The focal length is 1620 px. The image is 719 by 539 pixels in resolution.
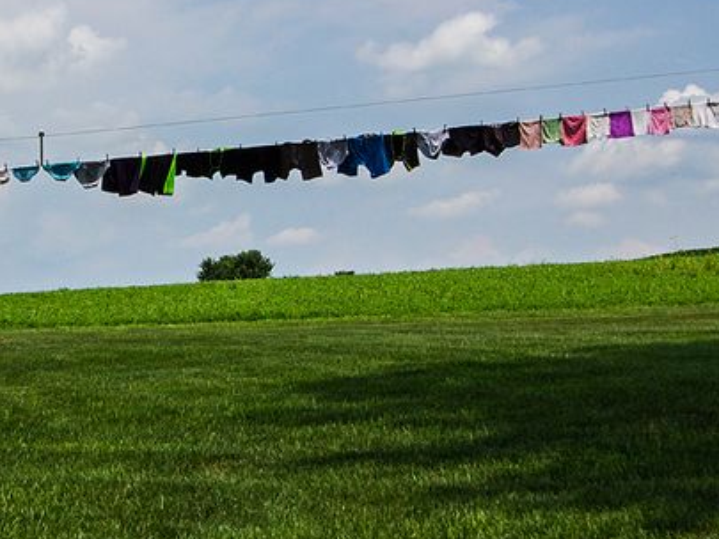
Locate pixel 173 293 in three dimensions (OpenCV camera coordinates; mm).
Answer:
(-4135, 534, 35816)

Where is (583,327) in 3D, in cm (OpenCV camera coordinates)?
(312, 80, 2311)

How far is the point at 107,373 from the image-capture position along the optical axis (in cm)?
1682

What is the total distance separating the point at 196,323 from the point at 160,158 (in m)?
4.18

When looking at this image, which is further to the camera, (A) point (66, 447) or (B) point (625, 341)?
(B) point (625, 341)

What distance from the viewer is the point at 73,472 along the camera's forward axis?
10.7 metres

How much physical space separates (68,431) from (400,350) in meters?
6.06

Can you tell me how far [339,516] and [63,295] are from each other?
94.2 feet

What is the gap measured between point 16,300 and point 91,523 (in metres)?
28.4

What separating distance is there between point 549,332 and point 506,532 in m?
13.0

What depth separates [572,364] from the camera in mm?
15440

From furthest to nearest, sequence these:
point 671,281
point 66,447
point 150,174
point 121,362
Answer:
1. point 671,281
2. point 150,174
3. point 121,362
4. point 66,447

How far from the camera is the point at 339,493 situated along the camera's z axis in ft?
31.2

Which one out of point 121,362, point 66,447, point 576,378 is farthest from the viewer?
point 121,362

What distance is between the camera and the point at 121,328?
2820 cm

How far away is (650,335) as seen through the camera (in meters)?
19.6

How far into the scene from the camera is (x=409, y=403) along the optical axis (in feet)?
42.8

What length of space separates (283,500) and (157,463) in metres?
1.73

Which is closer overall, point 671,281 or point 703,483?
point 703,483

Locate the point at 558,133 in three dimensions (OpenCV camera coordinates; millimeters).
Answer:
(3327, -2287, 27357)

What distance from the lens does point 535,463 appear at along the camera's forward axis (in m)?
10.2

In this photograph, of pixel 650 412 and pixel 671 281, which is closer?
pixel 650 412

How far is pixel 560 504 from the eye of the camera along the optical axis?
29.3ft
